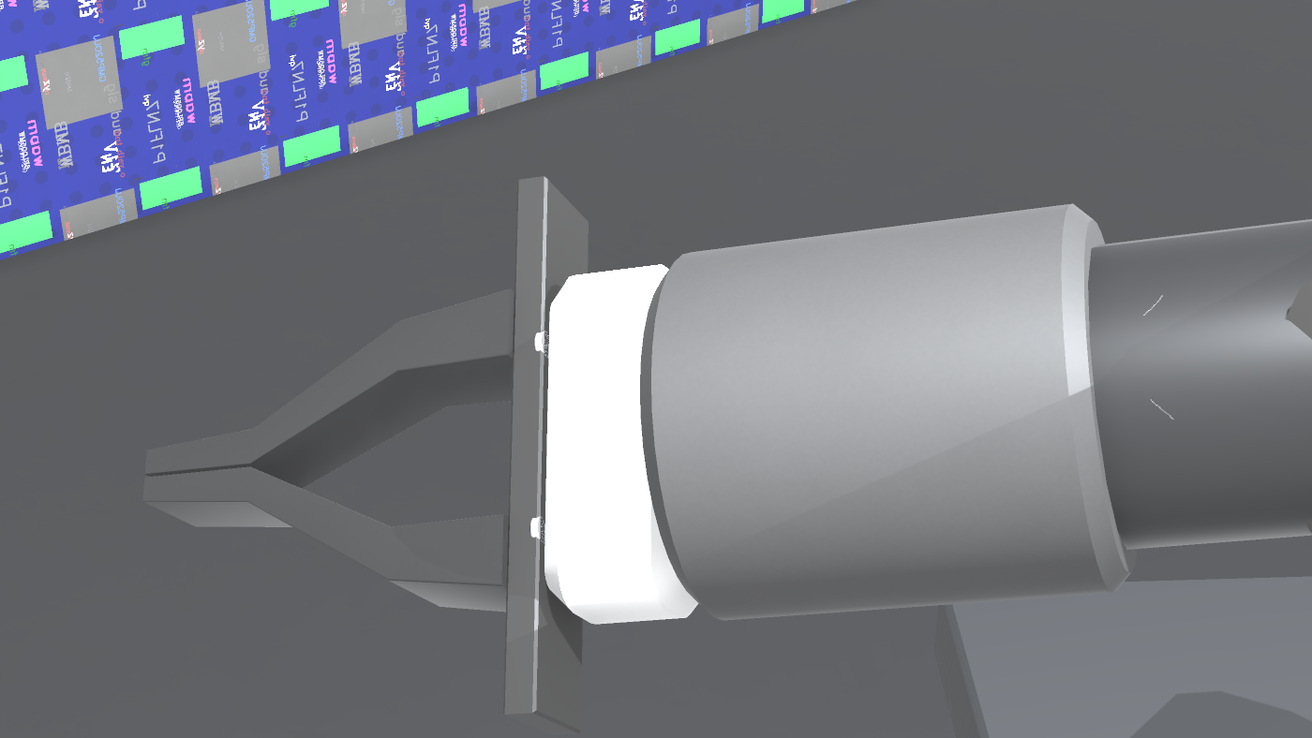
The range from the camera to the spot at 896,357 is 0.33 m.
The 3D distance between the spot at 737,352 and the spot at 896,357 comes to 0.03 m.
The scene depth at the spot at 682,627 is 1.84 m.
The spot at 428,730 sits 1.72 m from the camera.
The spot at 737,352 has a depth from the camera of 0.34 m.
From where the picture was taken, the spot at 342,338 is about 2.25 m away.
In camera coordinates, the spot at 472,223 has a depth of 2.48 m.
The spot at 1086,52 has a depth from the camera of 2.91 m.
